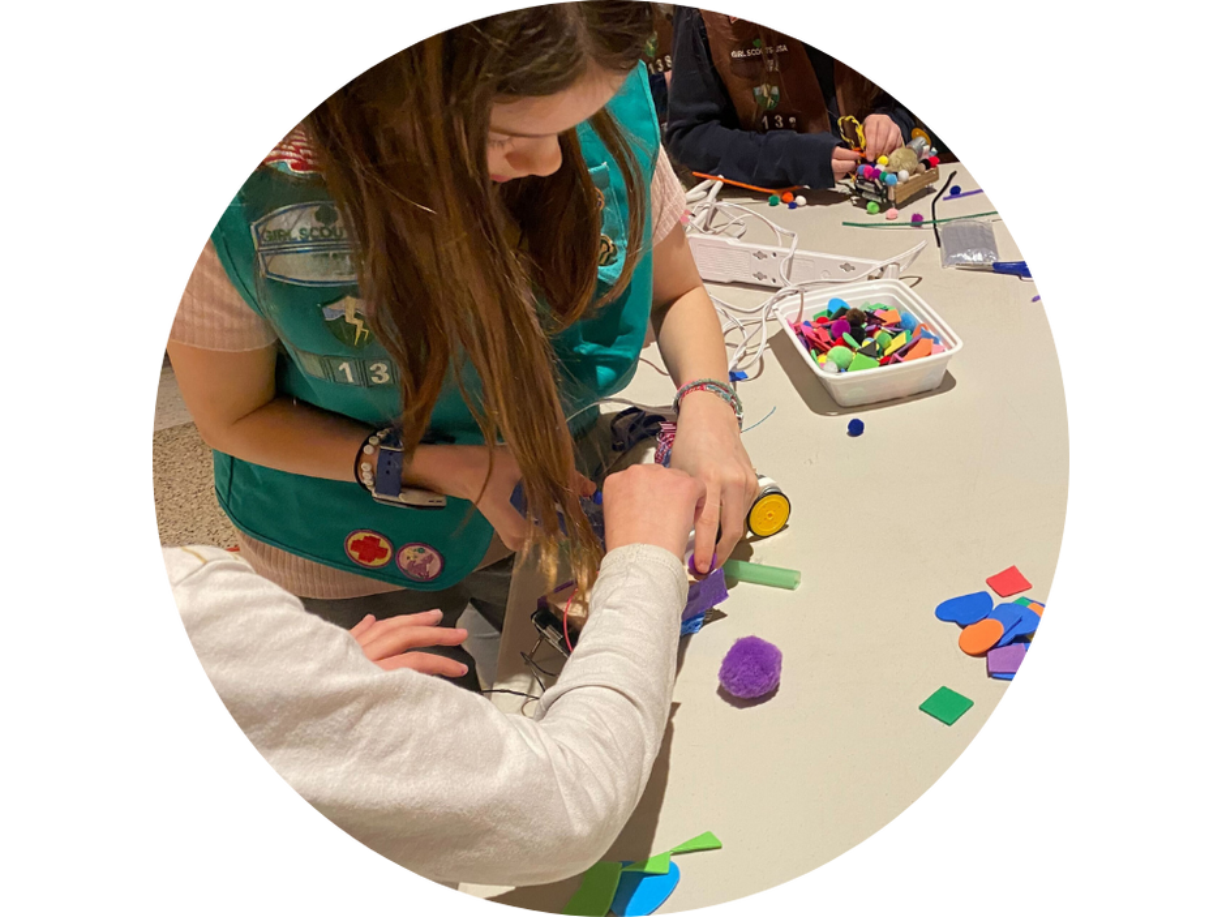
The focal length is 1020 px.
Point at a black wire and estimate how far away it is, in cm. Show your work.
Location: (935, 206)
Edges: (938, 247), (951, 172)
Size in pixels = sqrt((951 - 938)^2 + (247 - 172)^2) = 76 px
Actual size ≈ 8.6 cm
Distance from the camera = focal length * actual size / size in pixels = 1020 * 8.6 / 76 = 115.4 cm
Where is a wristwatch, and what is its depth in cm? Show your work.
Location: (394, 478)
Edges: (380, 435), (419, 509)
Size in pixels = sqrt((419 - 380)^2 + (509 - 435)^2) = 84 px
Actual size ≈ 6.7 cm
Distance from the camera = focal length * actual size / size in pixels = 1020 * 6.7 / 84 = 81.4 cm
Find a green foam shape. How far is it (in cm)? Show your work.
Location: (664, 858)
Edges: (625, 871), (716, 838)
Size in pixels = sqrt((716 - 625)^2 + (871 - 838)^2) = 97 px
Actual size ≈ 6.8 cm
Distance from the camera = focal length * actual size / size in pixels = 1020 * 6.8 / 97 = 71.5 cm
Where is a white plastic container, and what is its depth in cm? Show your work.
Location: (879, 375)
Edges: (776, 309), (946, 368)
Size in pixels = sqrt((946 - 776)^2 + (368 - 309)^2) = 180 px
Actual size ≈ 17.2 cm
Distance from the camera = focal length * actual size / size in pixels = 1020 * 17.2 / 180 = 97.5 cm
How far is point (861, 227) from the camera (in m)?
1.168
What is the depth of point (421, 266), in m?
0.694
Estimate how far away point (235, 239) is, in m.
0.668
